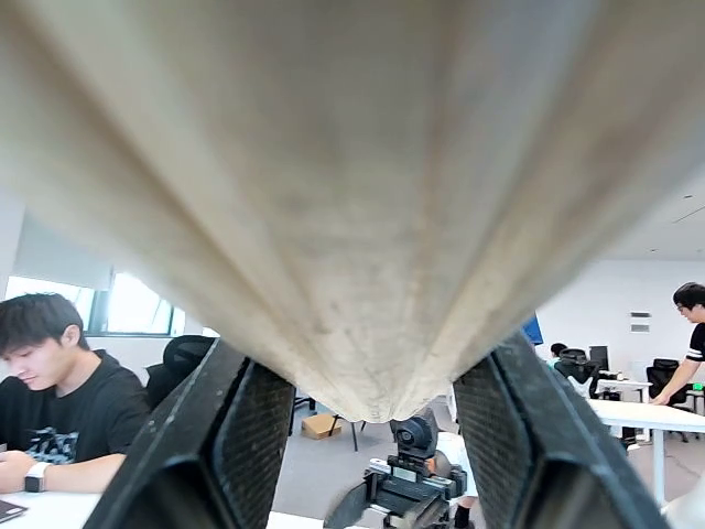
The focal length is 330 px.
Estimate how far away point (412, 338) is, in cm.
6.1
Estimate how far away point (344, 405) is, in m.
0.089
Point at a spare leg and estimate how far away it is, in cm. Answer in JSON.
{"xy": [354, 198], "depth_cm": 3.9}
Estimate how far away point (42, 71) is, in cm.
3.1
